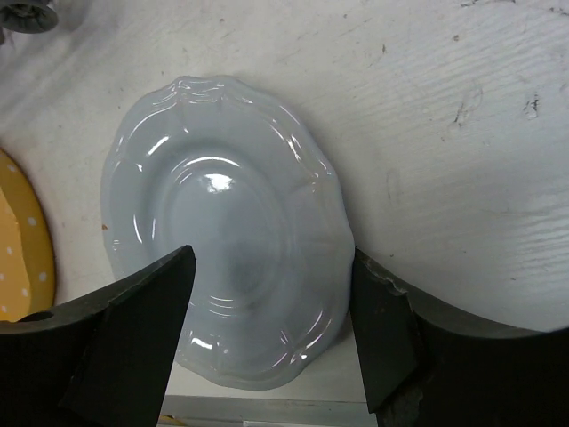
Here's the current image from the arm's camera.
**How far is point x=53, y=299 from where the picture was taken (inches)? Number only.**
11.2

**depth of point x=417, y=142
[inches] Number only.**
5.1

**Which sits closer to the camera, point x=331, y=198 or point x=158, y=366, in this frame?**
point x=158, y=366

